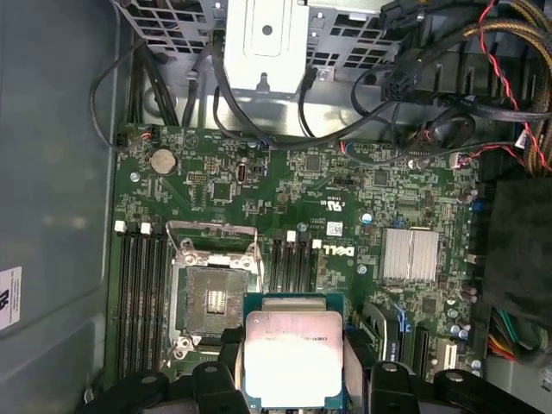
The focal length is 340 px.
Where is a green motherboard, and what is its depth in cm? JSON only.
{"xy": [346, 191], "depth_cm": 29.0}
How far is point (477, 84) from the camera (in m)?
0.215
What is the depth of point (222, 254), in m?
0.284
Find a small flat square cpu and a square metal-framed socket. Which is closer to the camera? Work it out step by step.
Small flat square cpu: pixel (292, 358), depth ≈ 14.7 cm
Square metal-framed socket: pixel (210, 303), depth ≈ 28.7 cm
Comparison: 14.7 < 28.7
Closer to the camera: small flat square cpu
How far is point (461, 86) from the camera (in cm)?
21.5
